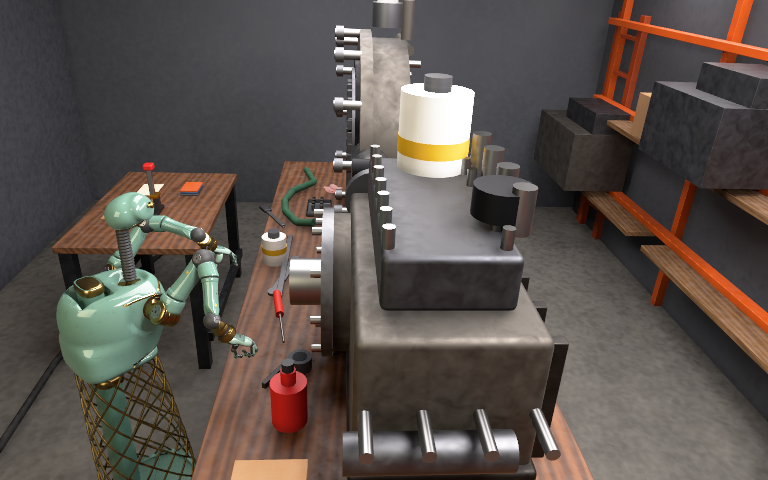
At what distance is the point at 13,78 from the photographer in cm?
423.0

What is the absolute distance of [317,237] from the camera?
3188 millimetres

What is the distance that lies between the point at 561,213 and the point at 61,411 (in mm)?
4681

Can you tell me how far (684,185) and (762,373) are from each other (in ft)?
4.33

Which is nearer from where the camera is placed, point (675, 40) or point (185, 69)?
point (675, 40)

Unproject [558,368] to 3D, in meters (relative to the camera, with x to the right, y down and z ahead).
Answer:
(0.478, 0.352, 1.562)

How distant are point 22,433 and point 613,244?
14.887ft

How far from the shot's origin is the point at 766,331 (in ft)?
9.95

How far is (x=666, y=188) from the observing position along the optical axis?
4.24 metres

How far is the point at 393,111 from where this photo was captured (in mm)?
2703

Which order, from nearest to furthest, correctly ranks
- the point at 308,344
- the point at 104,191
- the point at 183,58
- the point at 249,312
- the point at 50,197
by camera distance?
the point at 308,344
the point at 249,312
the point at 50,197
the point at 183,58
the point at 104,191

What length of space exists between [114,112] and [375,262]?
4.52 meters

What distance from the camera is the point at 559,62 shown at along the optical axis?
17.563 feet

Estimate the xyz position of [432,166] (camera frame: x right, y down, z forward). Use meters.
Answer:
(0.170, -0.258, 2.002)

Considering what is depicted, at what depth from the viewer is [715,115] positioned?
2.85 metres

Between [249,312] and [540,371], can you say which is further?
[249,312]

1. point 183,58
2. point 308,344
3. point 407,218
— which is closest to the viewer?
point 407,218

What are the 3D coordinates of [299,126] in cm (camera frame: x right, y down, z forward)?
(-81.0, -108.8, 546.2)

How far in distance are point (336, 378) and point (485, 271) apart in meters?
0.88

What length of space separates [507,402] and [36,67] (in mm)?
4695

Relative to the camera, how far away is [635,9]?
4720mm

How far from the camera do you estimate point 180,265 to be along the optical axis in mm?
4541

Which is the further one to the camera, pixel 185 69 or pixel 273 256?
pixel 185 69
